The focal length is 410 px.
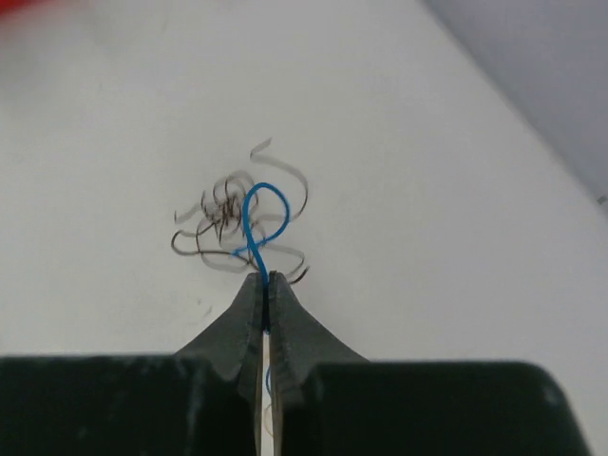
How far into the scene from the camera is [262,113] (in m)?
0.509

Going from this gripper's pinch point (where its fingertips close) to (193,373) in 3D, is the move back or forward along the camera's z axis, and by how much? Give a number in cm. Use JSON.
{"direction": "back", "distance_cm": 11.6}

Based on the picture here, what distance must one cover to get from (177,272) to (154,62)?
0.273 m

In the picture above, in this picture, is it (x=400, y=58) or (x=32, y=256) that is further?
(x=400, y=58)

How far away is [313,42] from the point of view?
0.535 m

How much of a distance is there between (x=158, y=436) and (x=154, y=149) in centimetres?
50.3

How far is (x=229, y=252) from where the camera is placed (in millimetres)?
470

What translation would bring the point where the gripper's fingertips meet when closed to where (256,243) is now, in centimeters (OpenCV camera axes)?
(-4.1, 0.0, 32.6)

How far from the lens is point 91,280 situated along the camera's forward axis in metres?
0.446

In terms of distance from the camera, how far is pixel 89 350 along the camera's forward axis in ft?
1.414

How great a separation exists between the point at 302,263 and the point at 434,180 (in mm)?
195

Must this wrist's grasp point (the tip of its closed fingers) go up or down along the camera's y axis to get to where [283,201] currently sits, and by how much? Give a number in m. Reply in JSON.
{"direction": "up", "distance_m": 0.049}

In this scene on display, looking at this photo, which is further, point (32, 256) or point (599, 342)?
point (599, 342)

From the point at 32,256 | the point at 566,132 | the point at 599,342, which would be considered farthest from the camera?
the point at 566,132

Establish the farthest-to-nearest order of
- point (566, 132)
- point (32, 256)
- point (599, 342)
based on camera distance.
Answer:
point (566, 132) → point (599, 342) → point (32, 256)

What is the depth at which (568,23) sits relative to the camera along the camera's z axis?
48.5 centimetres

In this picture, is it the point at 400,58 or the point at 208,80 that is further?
the point at 400,58

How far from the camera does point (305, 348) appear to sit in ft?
0.261

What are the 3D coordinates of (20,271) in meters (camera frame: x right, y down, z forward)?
(-0.329, 0.050, 0.440)

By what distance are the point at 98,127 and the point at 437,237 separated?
0.437 meters

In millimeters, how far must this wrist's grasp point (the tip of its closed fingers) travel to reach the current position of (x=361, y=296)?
343

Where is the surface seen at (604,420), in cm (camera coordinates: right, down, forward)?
(33.3, 21.4, 47.9)

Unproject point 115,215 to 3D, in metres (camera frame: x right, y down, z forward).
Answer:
(-0.226, -0.016, 0.464)

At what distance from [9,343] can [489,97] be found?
65.4 centimetres

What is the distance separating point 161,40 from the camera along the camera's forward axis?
0.512m

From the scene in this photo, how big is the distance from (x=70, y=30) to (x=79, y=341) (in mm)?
396

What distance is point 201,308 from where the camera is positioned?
0.454 metres
